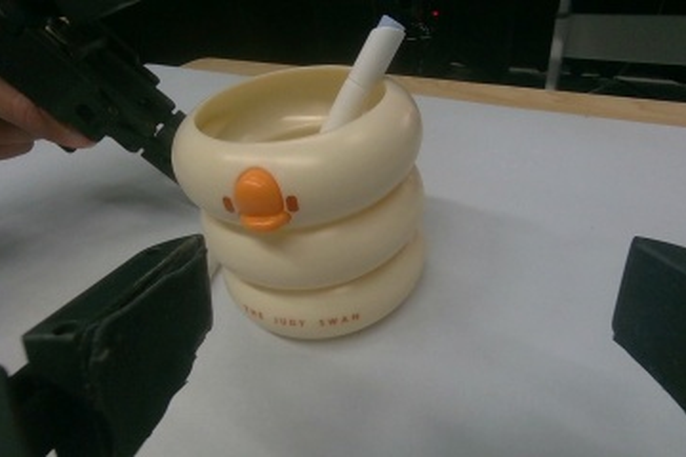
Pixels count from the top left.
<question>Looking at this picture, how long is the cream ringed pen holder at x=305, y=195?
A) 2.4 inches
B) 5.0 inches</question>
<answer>B</answer>
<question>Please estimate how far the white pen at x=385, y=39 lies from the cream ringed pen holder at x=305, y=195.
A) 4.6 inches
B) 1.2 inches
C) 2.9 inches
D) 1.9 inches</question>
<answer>C</answer>
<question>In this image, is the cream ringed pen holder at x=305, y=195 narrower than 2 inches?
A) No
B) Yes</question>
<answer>A</answer>
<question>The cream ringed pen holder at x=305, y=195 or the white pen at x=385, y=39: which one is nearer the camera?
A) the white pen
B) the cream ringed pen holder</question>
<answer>B</answer>
